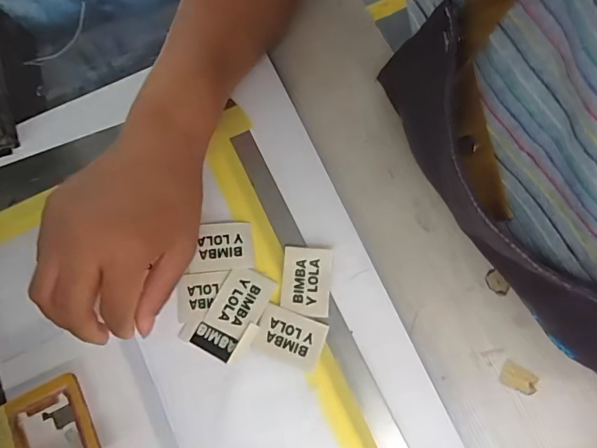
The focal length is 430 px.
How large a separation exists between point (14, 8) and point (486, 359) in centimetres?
50.2

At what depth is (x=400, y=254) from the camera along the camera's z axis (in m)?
0.33

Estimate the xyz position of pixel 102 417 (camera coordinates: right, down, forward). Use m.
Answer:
(-0.137, 0.135, 0.304)

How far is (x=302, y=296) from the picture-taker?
0.31 m

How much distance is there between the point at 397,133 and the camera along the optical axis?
359 mm

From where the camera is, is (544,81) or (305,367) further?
(305,367)

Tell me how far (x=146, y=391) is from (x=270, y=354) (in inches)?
3.63

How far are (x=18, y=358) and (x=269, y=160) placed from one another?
0.773 feet

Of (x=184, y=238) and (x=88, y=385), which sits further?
(x=88, y=385)

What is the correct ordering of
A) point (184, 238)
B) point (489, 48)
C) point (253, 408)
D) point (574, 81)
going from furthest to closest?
point (253, 408), point (184, 238), point (489, 48), point (574, 81)

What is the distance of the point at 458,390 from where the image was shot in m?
0.31

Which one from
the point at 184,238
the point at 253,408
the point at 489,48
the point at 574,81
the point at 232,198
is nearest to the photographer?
the point at 574,81

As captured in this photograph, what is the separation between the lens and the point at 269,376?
0.30 metres

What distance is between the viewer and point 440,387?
31.0cm

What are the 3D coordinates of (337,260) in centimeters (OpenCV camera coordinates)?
(2.9, 2.7, 31.4)

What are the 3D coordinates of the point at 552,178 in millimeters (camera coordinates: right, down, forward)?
(133, -24, 221)

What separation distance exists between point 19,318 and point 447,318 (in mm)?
320

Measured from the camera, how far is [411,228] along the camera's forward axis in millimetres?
335

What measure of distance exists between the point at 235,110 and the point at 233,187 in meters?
0.06

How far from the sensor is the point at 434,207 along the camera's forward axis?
34.0 cm

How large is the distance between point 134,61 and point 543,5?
30.8cm

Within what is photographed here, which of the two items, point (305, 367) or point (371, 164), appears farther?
point (371, 164)

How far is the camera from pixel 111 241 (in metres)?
0.24
